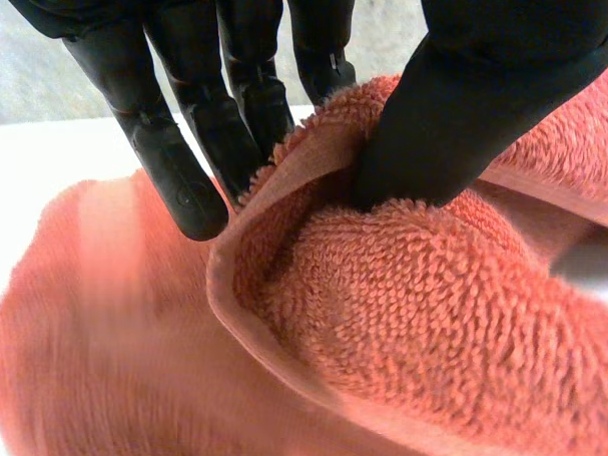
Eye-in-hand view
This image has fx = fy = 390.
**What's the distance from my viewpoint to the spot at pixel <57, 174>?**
Roughly 39.5 cm.

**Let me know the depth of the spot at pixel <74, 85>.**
The spot at pixel <74, 85> sits about 55.3 cm away.

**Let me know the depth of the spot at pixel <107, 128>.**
Somewhere near 53.0 cm.

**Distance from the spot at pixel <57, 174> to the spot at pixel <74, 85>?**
My estimate is 22.8 cm.

